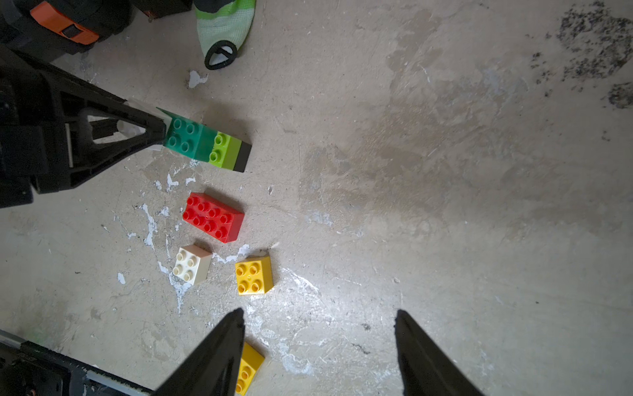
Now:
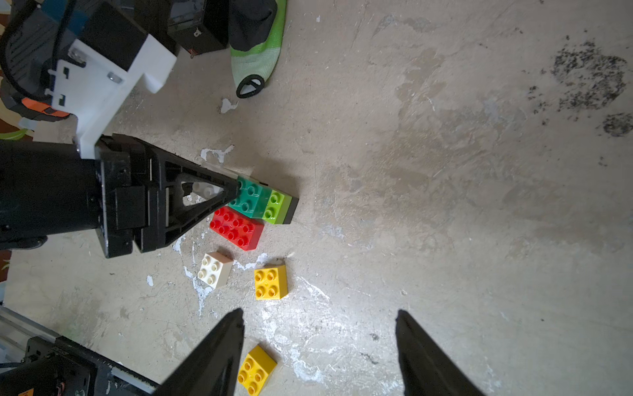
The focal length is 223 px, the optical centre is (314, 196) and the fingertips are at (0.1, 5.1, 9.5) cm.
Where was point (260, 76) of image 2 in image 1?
[231, 42]
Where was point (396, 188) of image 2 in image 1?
[388, 169]
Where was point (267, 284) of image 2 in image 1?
[250, 278]
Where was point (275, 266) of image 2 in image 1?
[259, 259]
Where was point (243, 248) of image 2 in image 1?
[222, 241]
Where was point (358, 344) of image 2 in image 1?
[349, 335]
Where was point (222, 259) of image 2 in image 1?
[199, 253]
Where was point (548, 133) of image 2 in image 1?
[551, 105]
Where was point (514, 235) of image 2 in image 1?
[511, 217]
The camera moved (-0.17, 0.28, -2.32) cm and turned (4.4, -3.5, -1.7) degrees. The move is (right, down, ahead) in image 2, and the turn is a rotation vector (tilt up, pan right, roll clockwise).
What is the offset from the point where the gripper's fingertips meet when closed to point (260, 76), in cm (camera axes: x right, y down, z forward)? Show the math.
Same point in image 1: (231, 42)
Lens distortion: small
Corrected for the turn = (231, 42) rotated by (-4.4, 3.5, 1.7) degrees = (254, 67)
Disparity in y = 67 - 76 = -9 px, too small to triangulate
Depth by eye ≈ 27.5 cm
Right of the camera ≈ -6.7 cm
Down from the camera ≈ -13.9 cm
From the fingertips = (right, down, depth) - fingertips = (-6.7, -13.9, 27.5) - (0.1, 5.1, 9.5) = (-6.8, -19.0, 18.0) cm
Between the fingers? no
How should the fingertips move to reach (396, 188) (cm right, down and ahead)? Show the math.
Same point in image 1: (388, 169)
Lens distortion: small
Corrected for the turn = (388, 169) rotated by (-4.4, 3.5, 1.7) degrees = (403, 188)
Disparity in x = 403 - 396 = 7 px, too small to triangulate
Depth by eye ≈ 23.3 cm
Right of the camera = (x - centre x) × depth / focal length = (396 - 314) × 23.3 / 223 = 8.6 cm
Down from the camera = (y - centre y) × depth / focal length = (188 - 196) × 23.3 / 223 = -0.8 cm
From the fingertips = (right, down, depth) - fingertips = (8.6, -0.8, 23.3) - (0.1, 5.1, 9.5) = (8.5, -5.9, 13.8) cm
Between the fingers? no
